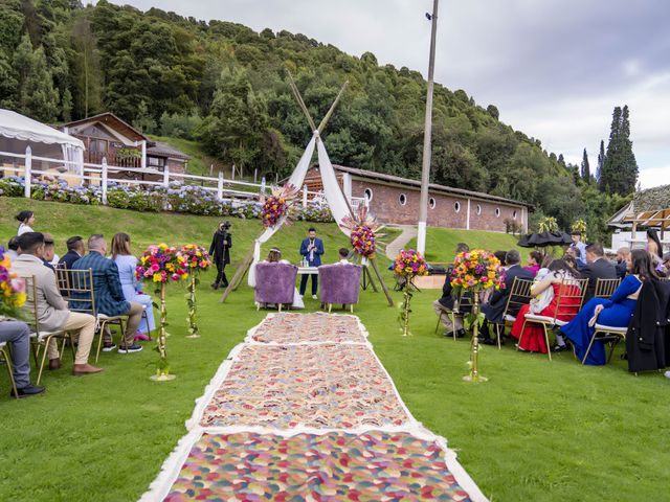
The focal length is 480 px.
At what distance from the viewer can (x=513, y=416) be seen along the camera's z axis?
4.37m

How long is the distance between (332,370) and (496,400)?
6.27 ft

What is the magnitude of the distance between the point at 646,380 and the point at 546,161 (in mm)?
58506

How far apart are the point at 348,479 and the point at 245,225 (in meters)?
15.2

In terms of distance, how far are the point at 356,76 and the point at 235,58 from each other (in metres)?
15.6

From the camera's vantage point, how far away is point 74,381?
515 centimetres

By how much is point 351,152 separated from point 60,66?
84.3ft

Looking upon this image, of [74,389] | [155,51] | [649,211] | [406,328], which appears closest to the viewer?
[74,389]

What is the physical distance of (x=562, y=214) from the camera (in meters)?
48.6

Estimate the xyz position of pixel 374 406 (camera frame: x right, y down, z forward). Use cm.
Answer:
(38, 149, 456)

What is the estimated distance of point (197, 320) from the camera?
8.99m

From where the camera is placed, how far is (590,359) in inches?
254

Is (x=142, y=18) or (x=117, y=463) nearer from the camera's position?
(x=117, y=463)

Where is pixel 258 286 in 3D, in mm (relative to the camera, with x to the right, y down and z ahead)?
(-1682, 767, 10406)

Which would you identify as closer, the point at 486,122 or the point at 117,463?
the point at 117,463

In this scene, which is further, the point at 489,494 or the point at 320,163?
the point at 320,163

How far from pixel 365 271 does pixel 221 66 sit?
46098 millimetres

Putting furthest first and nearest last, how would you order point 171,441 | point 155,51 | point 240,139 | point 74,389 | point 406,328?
point 155,51 → point 240,139 → point 406,328 → point 74,389 → point 171,441

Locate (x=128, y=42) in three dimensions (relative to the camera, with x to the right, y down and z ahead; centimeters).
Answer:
(-2053, -2073, 4725)

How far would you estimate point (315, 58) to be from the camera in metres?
65.2

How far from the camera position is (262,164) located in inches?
1581

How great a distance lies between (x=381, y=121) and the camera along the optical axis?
44781 millimetres

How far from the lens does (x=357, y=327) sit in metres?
8.64
